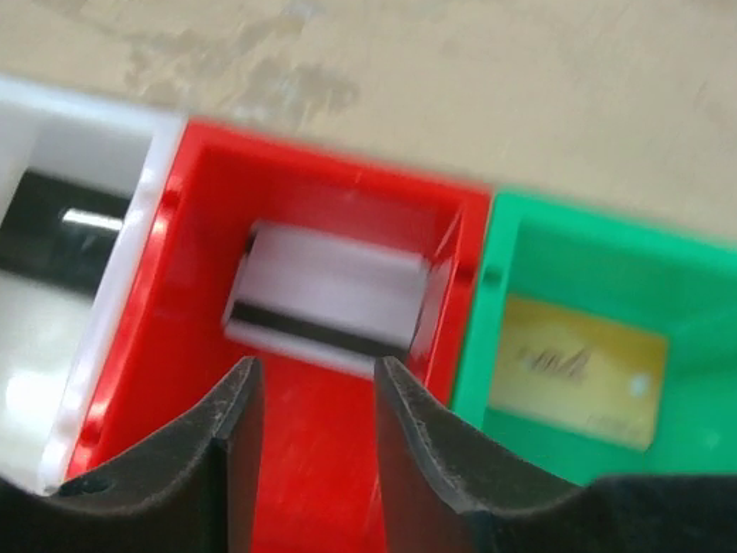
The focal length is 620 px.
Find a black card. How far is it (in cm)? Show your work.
Pixel: (60, 233)
Endpoints: (41, 282), (71, 183)
Size in the image = sqrt((71 - 41)**2 + (282 - 183)**2) = 103 px
Real size ~ 5.2 cm
Distance from the camera = focal length * real size / size in the image = 620 * 5.2 / 103 = 31.3 cm
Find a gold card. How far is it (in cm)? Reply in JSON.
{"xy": [577, 367], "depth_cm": 28.9}
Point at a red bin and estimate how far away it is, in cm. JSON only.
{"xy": [308, 204], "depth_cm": 27.0}
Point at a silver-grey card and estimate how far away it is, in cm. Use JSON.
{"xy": [329, 289], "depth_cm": 29.7}
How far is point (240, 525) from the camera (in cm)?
9.2
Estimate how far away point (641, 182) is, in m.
0.312
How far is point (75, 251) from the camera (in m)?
0.302
